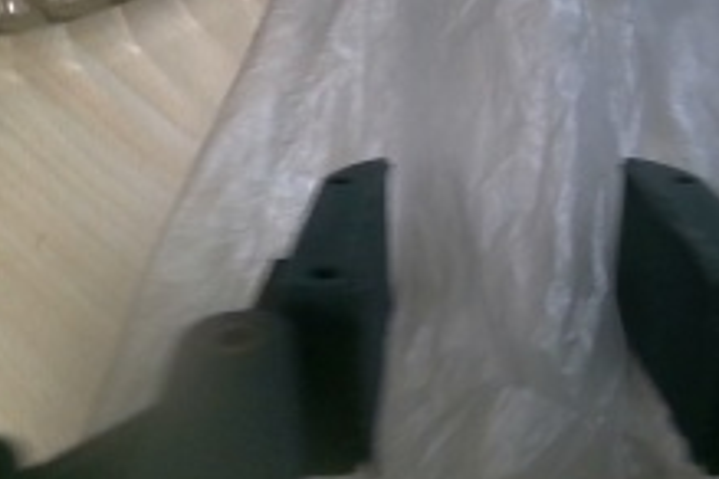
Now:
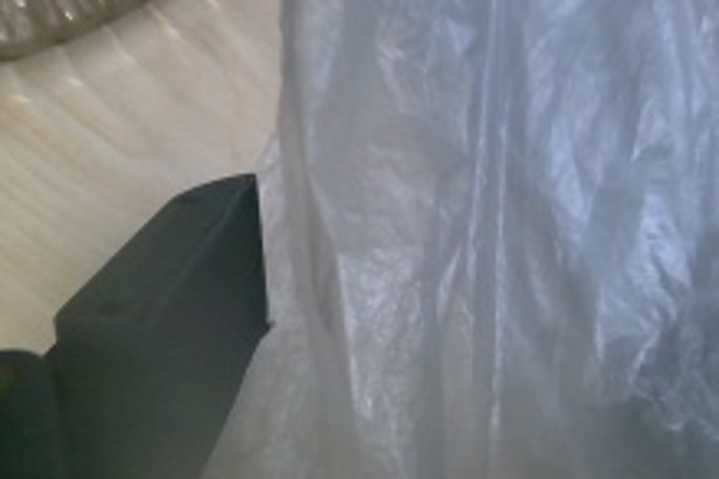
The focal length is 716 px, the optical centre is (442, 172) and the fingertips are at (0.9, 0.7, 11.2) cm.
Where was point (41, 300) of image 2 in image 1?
[87, 298]
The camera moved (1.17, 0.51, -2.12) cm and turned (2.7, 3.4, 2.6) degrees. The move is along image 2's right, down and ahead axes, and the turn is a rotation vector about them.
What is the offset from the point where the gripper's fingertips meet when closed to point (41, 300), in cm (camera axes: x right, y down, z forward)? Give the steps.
In image 1: (87, 298)
Lens distortion: small
With the camera's turn undone = (87, 298) rotated by (-2.7, -3.4, -2.6) degrees = (36, 355)
Parallax in y = 355 - 300 = 55 px
Pixels from centre = 355 - 172 = 183 px
Depth = (focal length · move down - pixels from centre · move ahead) / parallax = (716 · 0.51 - 183 · (-2.12)) / 55 = (365.16 - (-387.96)) / 55 = 753.12 / 55 = 13.7 cm
Right of the camera = (x - centre x) · depth / focal length = (41 - 442) · 13.7 / 716 = -7.7 cm
Down from the camera = (y - centre y) · depth / focal length = (300 - 172) · 13.7 / 716 = 2.4 cm
From the fingertips = (right, down, depth) - fingertips = (-7.7, 2.4, 13.7) - (0.9, 0.7, 11.2) = (-8.6, 1.7, 2.5) cm
Between the fingers? no
